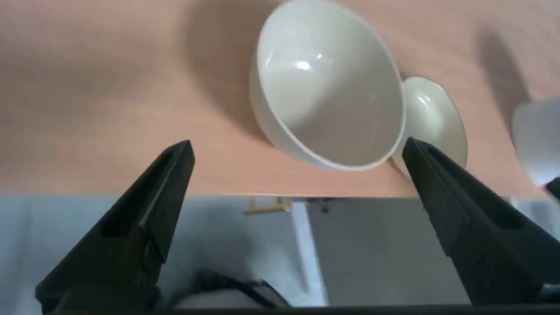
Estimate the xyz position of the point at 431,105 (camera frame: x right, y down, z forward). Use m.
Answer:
(0.214, -0.076, 0.395)

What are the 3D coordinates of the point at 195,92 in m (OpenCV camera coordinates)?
(-0.069, -0.056, 0.236)

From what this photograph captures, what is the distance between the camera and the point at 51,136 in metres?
0.180

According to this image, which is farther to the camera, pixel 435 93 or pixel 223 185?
pixel 435 93

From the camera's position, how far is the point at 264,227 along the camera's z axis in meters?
1.102

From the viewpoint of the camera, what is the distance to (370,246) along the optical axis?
0.816 metres

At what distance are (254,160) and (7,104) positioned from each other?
0.551 ft

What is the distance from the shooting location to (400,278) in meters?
0.731

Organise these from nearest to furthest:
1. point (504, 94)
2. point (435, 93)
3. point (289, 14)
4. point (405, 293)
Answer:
1. point (289, 14)
2. point (435, 93)
3. point (504, 94)
4. point (405, 293)

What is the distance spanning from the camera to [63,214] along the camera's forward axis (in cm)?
80.1

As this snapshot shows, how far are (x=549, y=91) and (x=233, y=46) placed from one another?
2.788ft

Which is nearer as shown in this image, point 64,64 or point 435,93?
point 64,64

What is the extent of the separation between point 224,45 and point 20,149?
172 mm

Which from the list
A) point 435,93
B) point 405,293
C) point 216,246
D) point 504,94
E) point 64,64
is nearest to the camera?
point 64,64

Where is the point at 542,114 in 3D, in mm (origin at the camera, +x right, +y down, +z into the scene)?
(466, -80, 492)

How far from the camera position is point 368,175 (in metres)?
0.314

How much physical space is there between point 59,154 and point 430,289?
755 millimetres

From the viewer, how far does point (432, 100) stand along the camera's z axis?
1.293ft

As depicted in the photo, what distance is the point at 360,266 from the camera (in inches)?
33.67

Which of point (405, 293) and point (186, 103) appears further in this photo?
point (405, 293)

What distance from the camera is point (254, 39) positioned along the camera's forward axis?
0.280m

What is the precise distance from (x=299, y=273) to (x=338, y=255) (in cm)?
26.3

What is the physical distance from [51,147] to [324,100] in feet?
0.763
